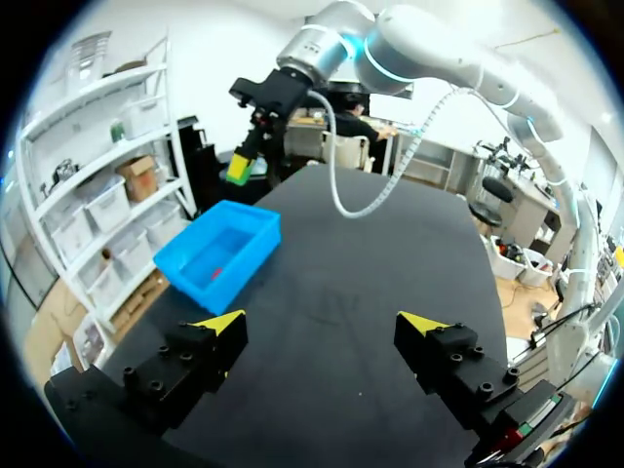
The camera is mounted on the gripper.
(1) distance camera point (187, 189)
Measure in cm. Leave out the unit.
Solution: 125
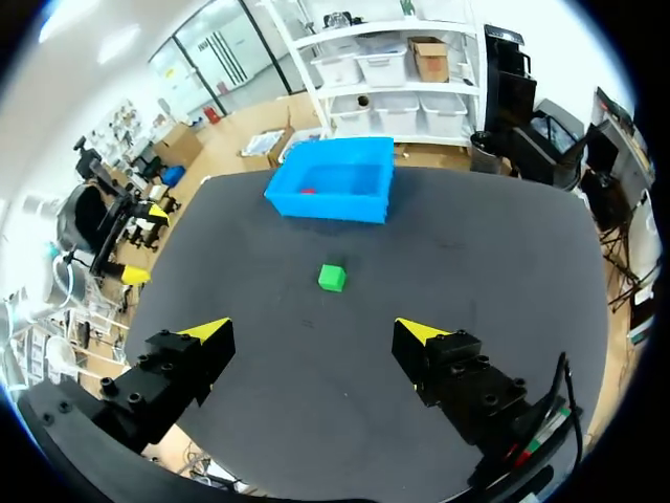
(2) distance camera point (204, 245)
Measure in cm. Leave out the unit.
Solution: 49
